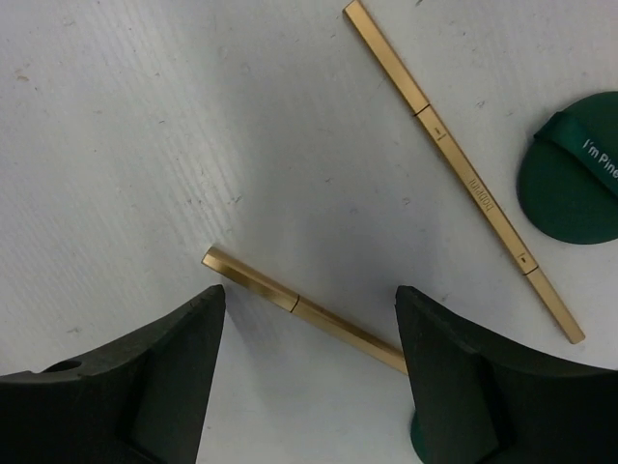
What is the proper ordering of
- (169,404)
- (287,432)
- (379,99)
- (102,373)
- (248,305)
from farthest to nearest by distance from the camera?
(287,432)
(248,305)
(379,99)
(169,404)
(102,373)

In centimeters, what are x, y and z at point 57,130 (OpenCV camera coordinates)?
(-9.2, -3.8, 13.5)

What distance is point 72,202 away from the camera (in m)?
0.14

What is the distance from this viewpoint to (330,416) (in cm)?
17.2

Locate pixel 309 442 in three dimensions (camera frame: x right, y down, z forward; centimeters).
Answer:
(-0.2, 9.8, 17.8)

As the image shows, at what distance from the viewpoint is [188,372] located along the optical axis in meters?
0.10

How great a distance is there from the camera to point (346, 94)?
0.419ft

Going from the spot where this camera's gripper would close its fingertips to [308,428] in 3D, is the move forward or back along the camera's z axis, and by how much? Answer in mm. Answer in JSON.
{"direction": "forward", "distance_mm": 27}

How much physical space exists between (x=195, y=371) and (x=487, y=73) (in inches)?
5.16

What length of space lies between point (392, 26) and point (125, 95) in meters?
0.09

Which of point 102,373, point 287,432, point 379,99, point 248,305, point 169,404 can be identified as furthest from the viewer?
point 287,432

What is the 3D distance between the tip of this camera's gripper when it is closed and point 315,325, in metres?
0.01

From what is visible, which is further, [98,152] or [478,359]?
[98,152]

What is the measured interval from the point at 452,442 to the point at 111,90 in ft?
0.49

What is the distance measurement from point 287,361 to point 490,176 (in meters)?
0.11

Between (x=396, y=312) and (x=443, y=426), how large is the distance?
2.30 inches

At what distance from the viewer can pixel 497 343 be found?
0.09 m

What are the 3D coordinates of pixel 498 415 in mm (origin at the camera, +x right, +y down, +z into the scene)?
(34, 33, 68)

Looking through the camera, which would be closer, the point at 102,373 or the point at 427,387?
the point at 102,373

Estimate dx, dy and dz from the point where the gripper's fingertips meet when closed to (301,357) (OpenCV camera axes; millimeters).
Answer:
(-3, 29, 14)

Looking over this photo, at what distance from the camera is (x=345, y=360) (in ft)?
0.53

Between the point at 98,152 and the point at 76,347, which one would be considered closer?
the point at 98,152

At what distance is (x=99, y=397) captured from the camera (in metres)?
0.06

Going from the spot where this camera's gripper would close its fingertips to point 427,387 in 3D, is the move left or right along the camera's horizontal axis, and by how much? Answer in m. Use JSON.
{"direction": "right", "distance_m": 0.035}

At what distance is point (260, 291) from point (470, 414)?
9.0 centimetres

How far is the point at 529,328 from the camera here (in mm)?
154

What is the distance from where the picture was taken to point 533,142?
0.13 meters
